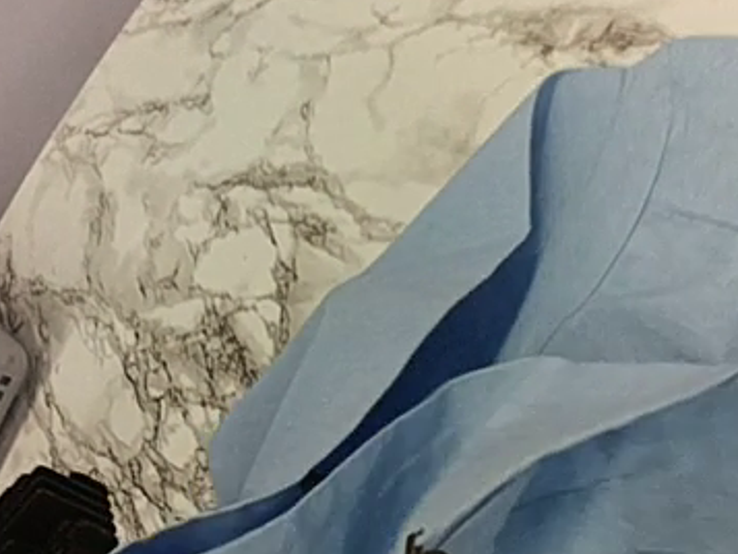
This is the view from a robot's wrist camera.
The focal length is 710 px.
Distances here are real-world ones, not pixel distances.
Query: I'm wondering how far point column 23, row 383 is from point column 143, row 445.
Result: Approx. 12.7 centimetres
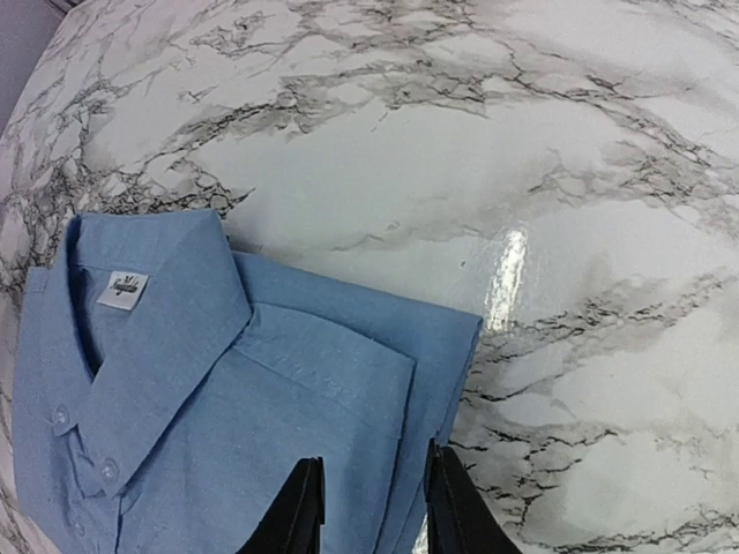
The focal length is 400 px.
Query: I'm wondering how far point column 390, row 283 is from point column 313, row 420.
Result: Approx. 6.3 centimetres
